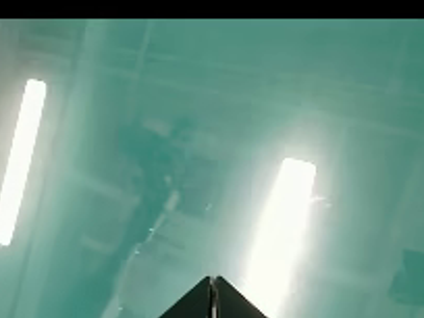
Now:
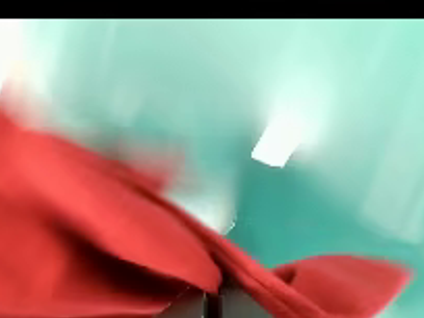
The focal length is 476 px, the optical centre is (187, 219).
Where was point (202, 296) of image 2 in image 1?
on the gripper
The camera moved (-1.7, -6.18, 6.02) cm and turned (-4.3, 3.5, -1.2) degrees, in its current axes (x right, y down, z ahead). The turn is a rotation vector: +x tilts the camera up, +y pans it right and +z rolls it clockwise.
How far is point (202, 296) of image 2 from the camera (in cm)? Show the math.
Same point in image 1: it moves with the camera, so can't triangulate
Estimated depth ≈ 14.6 cm
